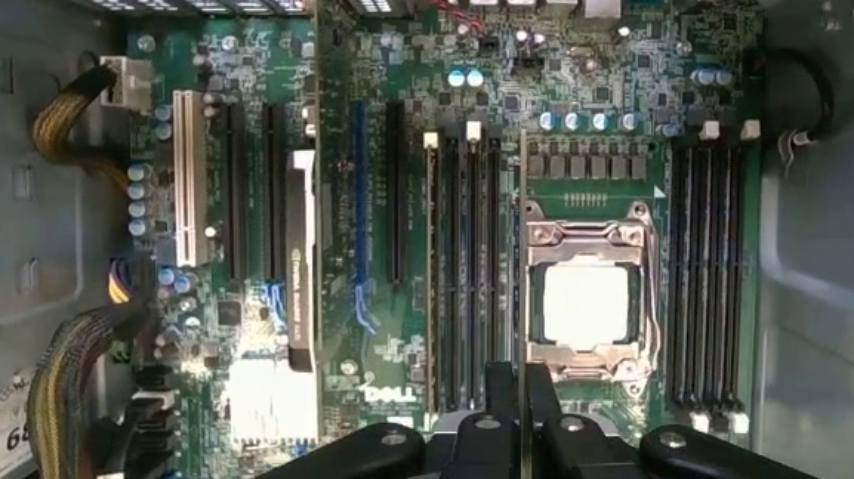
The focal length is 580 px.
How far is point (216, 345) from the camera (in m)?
0.30
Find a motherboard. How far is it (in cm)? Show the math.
Location: (379, 209)
Edges: (149, 256), (755, 209)
Size in the image = √((755 − 149)² + (256 − 209)²) = 608 px
Real size ≈ 30.9 cm
Depth = focal length × real size ÷ size in the image = 580 × 30.9 ÷ 608 = 29.5 cm
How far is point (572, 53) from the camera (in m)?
0.29
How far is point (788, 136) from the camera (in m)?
0.28
